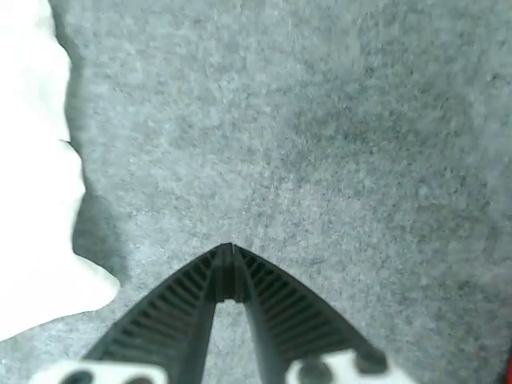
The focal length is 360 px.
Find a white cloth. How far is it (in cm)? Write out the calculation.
Location: (33, 176)
Opposite edges: (59, 44), (59, 317)
Size in the image = 317 - 44 = 273 px
Physical size ≈ 16.4 cm
Distance from the camera = focal length * physical size / size in the image = 360 * 16.4 / 273 = 21.6 cm
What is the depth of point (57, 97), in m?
0.206
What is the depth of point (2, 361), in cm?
24.6
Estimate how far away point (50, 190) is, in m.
0.214
